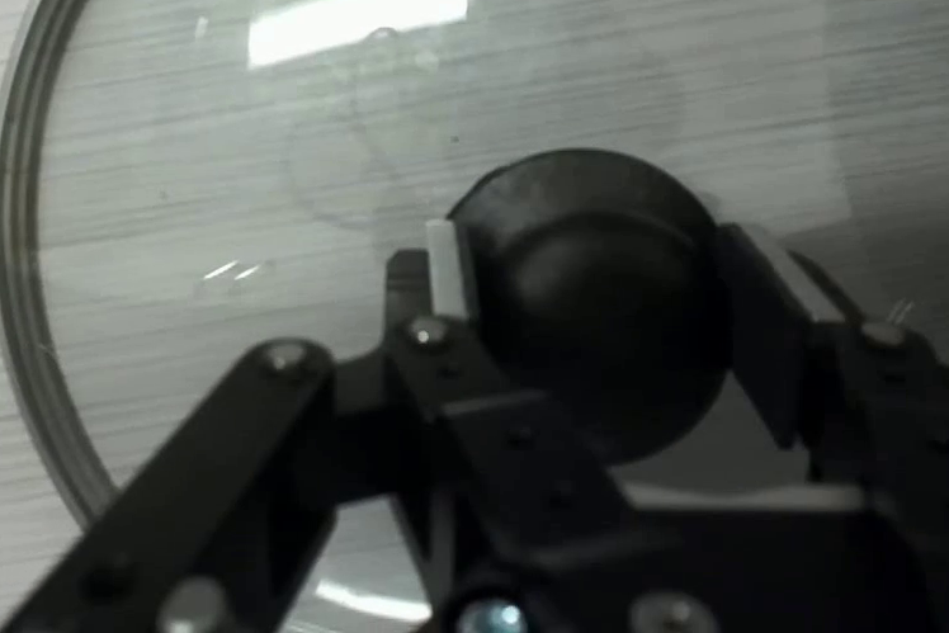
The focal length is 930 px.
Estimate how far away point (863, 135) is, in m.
0.204
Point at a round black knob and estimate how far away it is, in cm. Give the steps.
Location: (589, 324)
Endpoints: (565, 150), (639, 458)
Apparent size = sqrt((639 - 565)^2 + (458 - 150)^2) = 317 px
Actual size: about 5.6 cm
Distance = focal length * actual size / apparent size = 930 * 5.6 / 317 = 16.4 cm
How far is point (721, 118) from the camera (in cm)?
20.4
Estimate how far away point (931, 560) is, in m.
0.079
